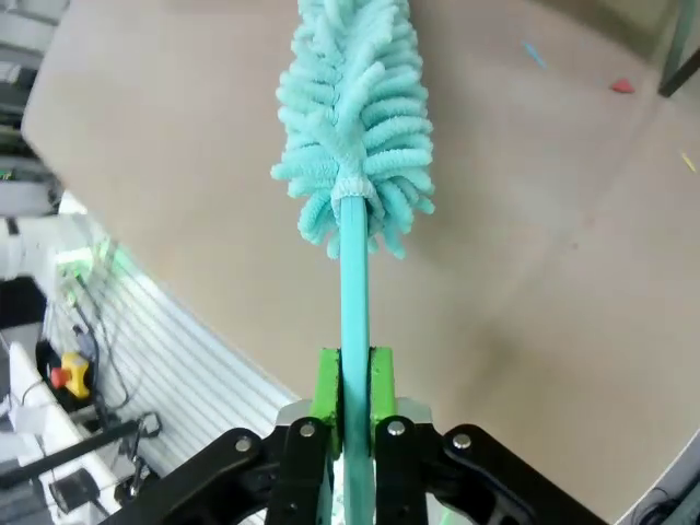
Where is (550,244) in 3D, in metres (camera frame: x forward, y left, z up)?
(0.294, -0.164, 0.021)

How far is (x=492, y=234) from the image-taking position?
31.1 cm

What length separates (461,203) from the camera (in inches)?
12.54

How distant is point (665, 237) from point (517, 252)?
5.31 inches

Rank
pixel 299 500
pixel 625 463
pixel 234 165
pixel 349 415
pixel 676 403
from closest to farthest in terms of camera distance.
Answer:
pixel 299 500, pixel 349 415, pixel 676 403, pixel 625 463, pixel 234 165

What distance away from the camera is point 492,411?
32.0 cm

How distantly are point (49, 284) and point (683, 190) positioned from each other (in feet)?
3.23

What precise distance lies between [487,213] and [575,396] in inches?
6.95

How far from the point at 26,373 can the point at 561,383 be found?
1.08 meters

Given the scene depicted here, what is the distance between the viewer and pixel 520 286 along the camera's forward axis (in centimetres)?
30.6

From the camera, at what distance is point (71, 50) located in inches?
20.77

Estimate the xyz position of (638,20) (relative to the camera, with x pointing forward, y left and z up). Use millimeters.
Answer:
(236, -263, 227)

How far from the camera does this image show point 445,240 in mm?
326

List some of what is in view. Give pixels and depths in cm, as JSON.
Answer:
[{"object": "teal duster", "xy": [351, 98], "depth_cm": 14.0}]

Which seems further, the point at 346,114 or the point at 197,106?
the point at 197,106

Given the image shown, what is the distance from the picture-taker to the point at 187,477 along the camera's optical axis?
0.08 metres

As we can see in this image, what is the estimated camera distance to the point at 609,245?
0.899 feet

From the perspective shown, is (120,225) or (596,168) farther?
(120,225)
